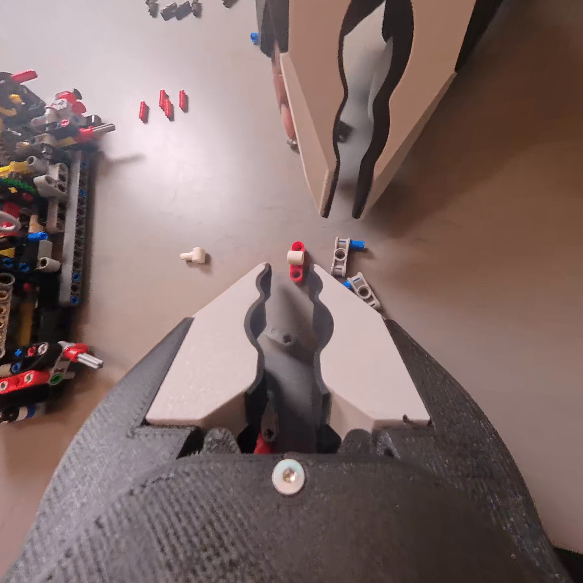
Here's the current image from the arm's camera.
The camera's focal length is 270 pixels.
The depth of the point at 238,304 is 4.0 inches.
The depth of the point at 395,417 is 2.5 inches.
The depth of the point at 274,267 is 6.4 inches.
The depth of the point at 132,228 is 7.4 inches.
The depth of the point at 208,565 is 1.6 inches.
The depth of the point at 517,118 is 6.2 inches.
